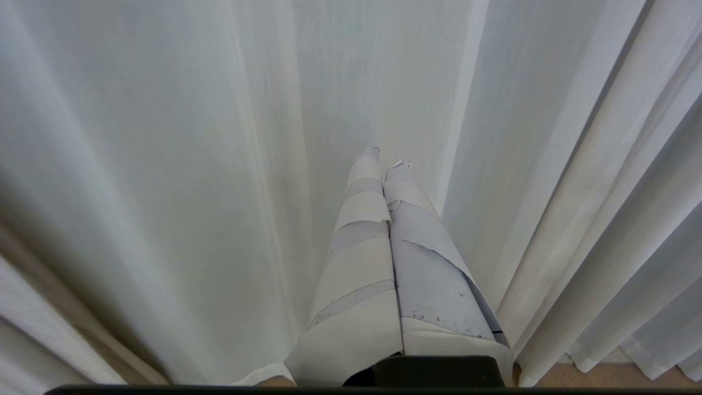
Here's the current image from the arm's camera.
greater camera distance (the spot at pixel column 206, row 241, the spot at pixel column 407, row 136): spot at pixel column 206, row 241
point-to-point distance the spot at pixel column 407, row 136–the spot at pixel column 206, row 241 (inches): 16.1
